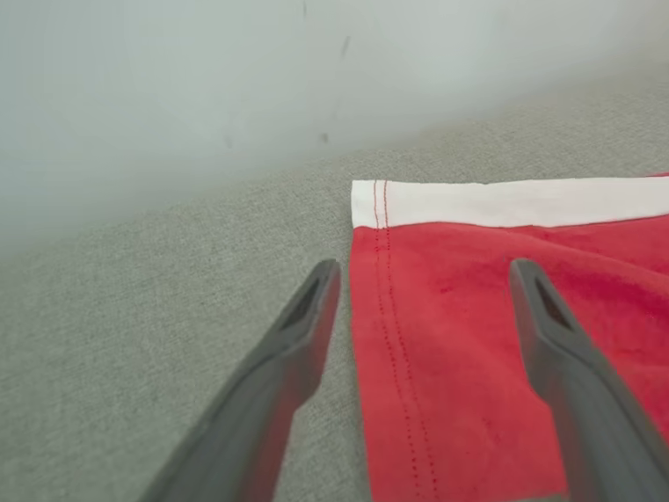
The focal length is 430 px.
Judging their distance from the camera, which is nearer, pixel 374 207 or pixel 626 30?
pixel 374 207

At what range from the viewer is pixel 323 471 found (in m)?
0.140

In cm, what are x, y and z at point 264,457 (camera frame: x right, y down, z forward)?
(-1.1, 3.2, 7.1)

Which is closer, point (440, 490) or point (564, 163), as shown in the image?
point (440, 490)

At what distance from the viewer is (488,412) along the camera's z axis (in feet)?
0.452

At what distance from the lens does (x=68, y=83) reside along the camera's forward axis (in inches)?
12.19

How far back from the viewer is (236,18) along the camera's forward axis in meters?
0.317

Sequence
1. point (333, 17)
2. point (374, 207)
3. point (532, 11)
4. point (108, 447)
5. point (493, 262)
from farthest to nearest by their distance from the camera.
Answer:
point (532, 11) → point (333, 17) → point (374, 207) → point (493, 262) → point (108, 447)

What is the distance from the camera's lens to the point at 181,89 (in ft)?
1.112

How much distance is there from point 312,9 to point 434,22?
0.393 feet

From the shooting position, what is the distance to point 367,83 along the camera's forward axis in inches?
15.56

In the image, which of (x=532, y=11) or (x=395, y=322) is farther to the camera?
(x=532, y=11)

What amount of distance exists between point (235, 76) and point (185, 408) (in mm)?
269

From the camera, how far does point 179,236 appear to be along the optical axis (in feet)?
0.745

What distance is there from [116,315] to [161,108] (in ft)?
0.676

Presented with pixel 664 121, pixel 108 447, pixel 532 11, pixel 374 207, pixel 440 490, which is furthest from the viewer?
pixel 532 11

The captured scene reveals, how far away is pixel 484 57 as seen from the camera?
1.387ft

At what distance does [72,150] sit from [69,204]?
4.9 cm

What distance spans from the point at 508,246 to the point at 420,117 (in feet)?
0.996

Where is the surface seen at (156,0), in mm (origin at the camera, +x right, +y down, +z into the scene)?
(-117, -165, 292)

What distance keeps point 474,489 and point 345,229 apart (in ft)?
0.414

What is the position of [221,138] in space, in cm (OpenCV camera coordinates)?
(-9.4, -9.6, 38.0)

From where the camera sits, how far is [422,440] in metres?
0.139
